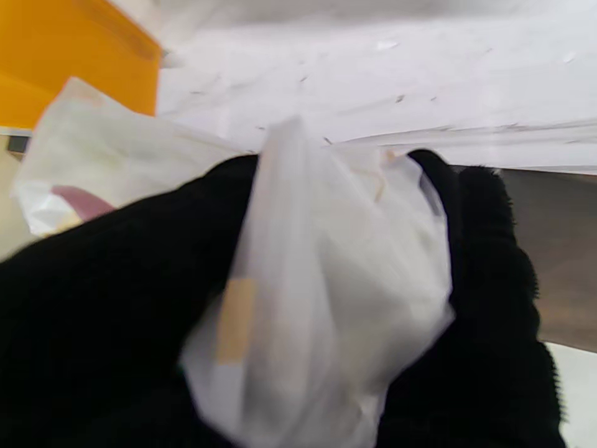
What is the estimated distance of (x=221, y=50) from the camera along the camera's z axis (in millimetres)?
215

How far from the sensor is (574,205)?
0.361 meters

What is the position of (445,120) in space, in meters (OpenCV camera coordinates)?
(0.119, -0.084, 0.267)

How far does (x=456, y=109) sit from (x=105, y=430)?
0.263 metres

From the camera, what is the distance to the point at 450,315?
0.071 meters

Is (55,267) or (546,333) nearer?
(55,267)

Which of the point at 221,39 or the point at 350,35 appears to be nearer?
the point at 350,35

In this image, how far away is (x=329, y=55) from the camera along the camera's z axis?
0.197 m

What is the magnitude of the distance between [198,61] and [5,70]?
11.8cm

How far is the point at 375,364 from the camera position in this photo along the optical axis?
6.8 centimetres

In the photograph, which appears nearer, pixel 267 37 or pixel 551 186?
pixel 267 37

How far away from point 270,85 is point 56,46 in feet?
0.442

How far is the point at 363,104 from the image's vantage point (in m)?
0.263

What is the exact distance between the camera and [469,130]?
0.923 feet

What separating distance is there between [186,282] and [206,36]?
18.0cm

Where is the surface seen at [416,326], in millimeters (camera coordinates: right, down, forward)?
(25, 22, 69)

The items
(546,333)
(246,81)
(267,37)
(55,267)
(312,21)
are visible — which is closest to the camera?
(55,267)

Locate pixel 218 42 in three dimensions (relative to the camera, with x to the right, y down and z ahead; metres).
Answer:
(-0.046, -0.106, 0.205)

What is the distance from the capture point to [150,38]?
0.695ft

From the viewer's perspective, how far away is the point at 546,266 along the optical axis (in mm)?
364

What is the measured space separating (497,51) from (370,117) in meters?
0.134

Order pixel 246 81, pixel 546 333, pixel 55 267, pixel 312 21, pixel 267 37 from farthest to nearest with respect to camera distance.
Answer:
1. pixel 546 333
2. pixel 246 81
3. pixel 267 37
4. pixel 312 21
5. pixel 55 267

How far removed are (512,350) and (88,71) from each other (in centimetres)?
20.7
